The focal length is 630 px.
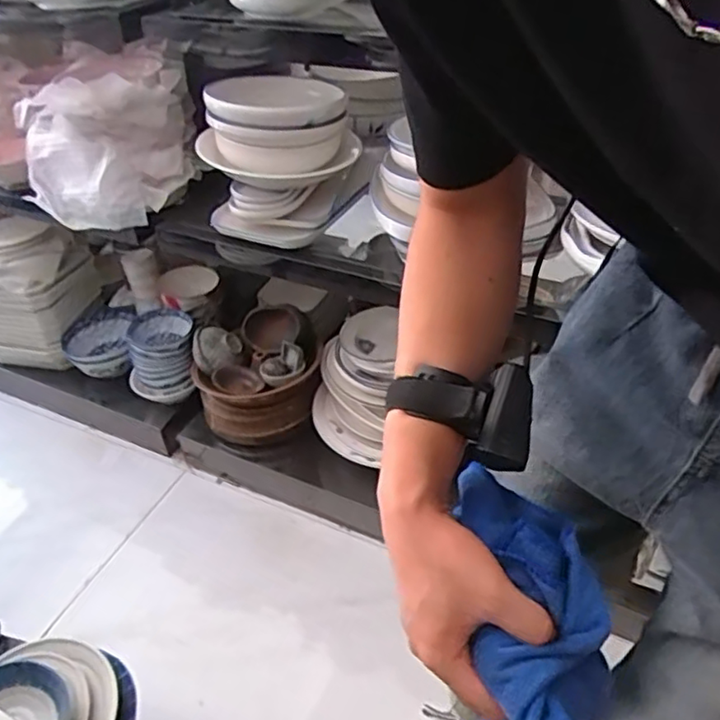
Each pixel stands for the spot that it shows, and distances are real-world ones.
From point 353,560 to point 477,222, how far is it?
1.08 meters

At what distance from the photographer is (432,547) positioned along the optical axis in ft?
1.25

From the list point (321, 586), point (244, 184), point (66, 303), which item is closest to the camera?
point (244, 184)

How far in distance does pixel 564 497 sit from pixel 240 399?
3.032 feet

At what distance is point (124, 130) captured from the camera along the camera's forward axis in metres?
1.12

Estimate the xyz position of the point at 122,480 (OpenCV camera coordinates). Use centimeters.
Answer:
(-59.5, 30.2, 156.4)

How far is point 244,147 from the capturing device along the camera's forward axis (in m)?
1.14

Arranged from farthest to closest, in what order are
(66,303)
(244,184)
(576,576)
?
(66,303)
(244,184)
(576,576)

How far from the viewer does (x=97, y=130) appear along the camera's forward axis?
1157 millimetres

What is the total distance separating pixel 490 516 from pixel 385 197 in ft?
2.50

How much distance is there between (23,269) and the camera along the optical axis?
1584mm

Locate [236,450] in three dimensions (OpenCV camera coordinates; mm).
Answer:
(-298, 217, 1504)

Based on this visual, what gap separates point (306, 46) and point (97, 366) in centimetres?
100.5

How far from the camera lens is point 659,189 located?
0.30 m

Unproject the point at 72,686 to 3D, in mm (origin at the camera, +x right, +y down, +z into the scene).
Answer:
(-434, 494, 940)

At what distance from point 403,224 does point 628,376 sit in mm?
607

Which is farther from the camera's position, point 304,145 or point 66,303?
point 66,303

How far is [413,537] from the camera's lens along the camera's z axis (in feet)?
1.27

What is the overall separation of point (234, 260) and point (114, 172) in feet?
2.81

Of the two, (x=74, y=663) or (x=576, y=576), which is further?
(x=74, y=663)

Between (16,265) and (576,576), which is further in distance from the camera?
(16,265)

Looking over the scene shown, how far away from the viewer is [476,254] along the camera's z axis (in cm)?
43.3

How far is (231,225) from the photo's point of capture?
1.15 metres
